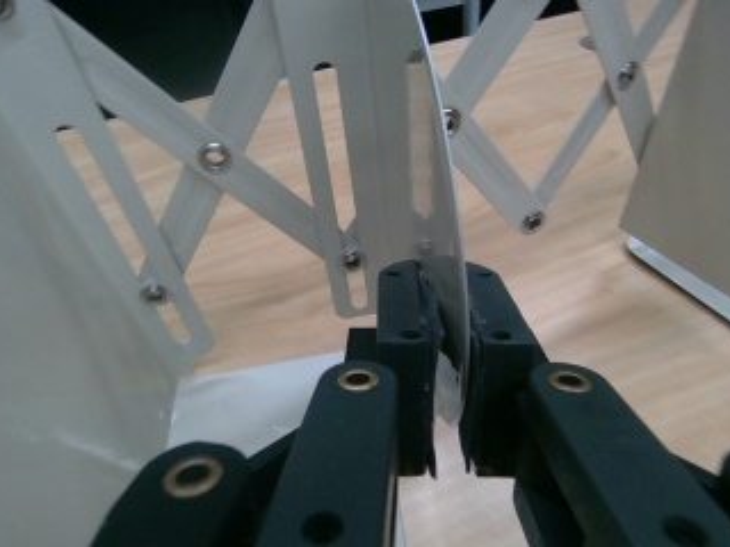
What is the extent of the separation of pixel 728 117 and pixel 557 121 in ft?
0.548

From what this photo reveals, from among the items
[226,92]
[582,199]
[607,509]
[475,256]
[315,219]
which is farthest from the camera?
[582,199]

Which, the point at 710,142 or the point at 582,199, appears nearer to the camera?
the point at 710,142

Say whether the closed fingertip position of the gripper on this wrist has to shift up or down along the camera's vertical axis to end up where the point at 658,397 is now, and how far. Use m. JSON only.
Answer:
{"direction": "down", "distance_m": 0.040}

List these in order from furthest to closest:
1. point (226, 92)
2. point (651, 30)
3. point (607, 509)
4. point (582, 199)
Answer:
point (582, 199) → point (651, 30) → point (226, 92) → point (607, 509)

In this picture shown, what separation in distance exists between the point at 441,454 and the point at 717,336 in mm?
130

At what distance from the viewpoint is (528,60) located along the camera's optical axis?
0.420 meters

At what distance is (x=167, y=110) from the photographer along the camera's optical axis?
0.131 meters

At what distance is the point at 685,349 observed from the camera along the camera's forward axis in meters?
0.199

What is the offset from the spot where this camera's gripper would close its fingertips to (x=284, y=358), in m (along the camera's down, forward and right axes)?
(0.029, 0.103, -0.049)

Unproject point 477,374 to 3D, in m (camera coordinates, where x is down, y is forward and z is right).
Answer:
(0.016, 0.078, 0.018)

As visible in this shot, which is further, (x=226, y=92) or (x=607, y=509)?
(x=226, y=92)

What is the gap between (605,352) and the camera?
202 mm

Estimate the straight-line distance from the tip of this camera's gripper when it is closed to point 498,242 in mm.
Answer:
156

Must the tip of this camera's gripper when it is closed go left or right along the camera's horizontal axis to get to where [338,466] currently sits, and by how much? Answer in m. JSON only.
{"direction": "left", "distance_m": 0.017}

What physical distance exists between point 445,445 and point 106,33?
1.686 metres

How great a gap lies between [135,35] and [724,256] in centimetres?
165.0

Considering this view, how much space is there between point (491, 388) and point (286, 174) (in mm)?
267

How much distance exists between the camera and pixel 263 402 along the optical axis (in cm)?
20.1

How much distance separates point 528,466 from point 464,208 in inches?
8.68

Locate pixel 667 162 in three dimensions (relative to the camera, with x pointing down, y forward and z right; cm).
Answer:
(-4.8, 20.7, 13.0)

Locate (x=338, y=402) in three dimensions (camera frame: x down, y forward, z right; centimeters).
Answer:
(1.7, 6.6, -0.3)

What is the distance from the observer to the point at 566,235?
0.839 ft

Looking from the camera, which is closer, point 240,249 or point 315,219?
point 315,219

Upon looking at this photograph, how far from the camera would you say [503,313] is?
85 mm

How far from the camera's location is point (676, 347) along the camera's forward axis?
0.656 feet

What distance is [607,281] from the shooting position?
0.753 feet
